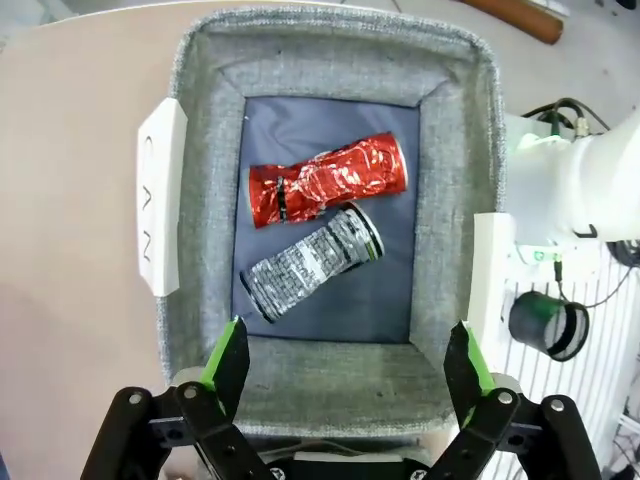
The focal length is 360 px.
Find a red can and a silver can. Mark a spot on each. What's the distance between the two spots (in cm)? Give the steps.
Red can: at (327, 180), depth ≈ 27.4 cm
Silver can: at (312, 262), depth ≈ 27.0 cm
Offset in the image plane ≈ 6.3 cm
Depth offset = 27.4 - 27.0 = 0.4 cm
Total distance = √(offset in the image plane² + depth offset²) = √(6.3² + 0.4²) = 6.3 cm
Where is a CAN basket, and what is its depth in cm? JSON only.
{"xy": [201, 200], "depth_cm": 28.3}
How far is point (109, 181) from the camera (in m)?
0.309
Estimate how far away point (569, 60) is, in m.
1.176
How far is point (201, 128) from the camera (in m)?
0.265
